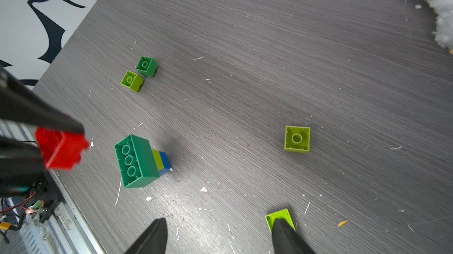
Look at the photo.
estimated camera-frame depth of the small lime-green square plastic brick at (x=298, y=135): 23.7 centimeters.
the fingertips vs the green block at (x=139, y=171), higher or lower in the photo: Lower.
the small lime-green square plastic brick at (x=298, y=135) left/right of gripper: Right.
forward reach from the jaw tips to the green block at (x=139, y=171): 12.2 centimeters.
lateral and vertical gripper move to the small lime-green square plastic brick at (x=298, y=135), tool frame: 10.4 centimeters right and 2.2 centimeters down.
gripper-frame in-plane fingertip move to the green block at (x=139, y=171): 11.9 centimeters left and 6.2 centimeters down.
